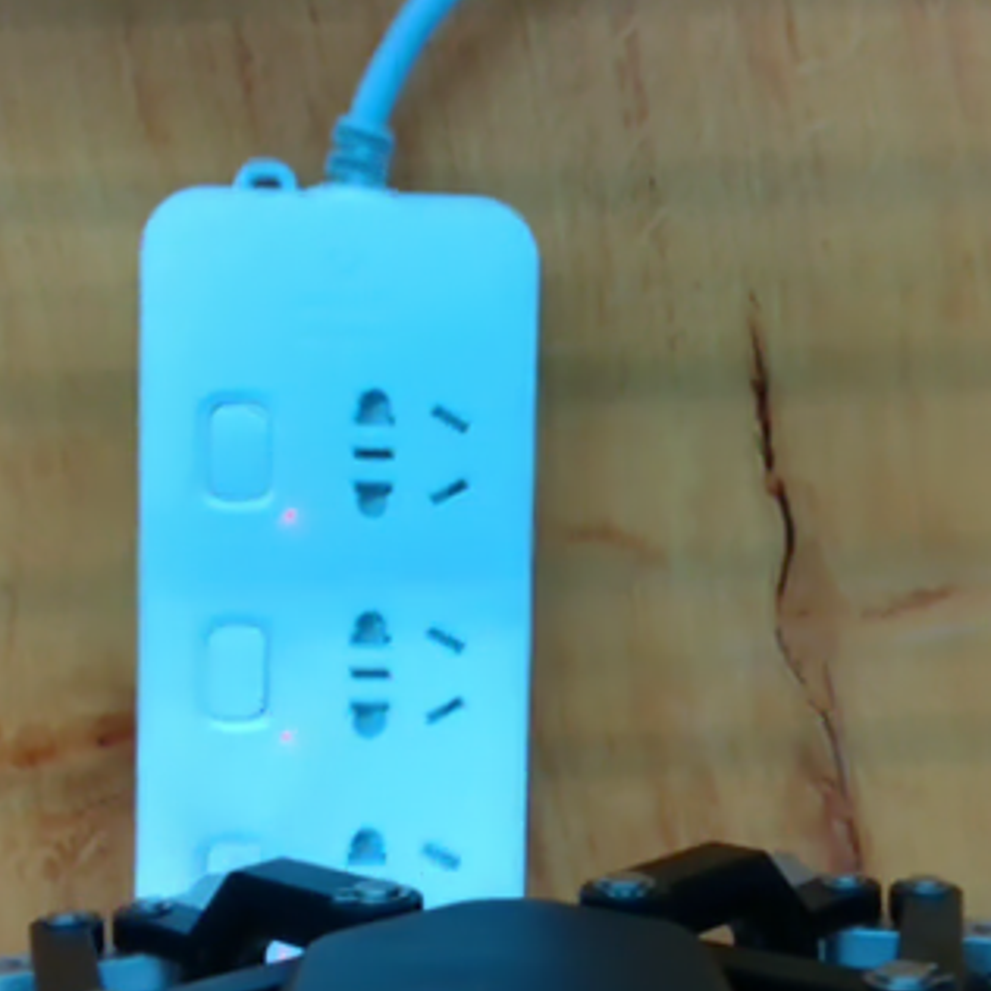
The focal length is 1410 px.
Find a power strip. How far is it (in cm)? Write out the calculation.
Position in the image: (343, 299)
Edges: (138, 526), (530, 535)
Span in the image = √((530 − 138)² + (535 − 526)²) = 392 px
Real span ≈ 7.3 cm
Distance = focal length × real span / span in the image = 1410 × 7.3 / 392 = 26.3 cm
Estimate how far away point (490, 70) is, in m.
0.289
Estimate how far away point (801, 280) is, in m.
0.295
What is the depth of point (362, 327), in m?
0.263
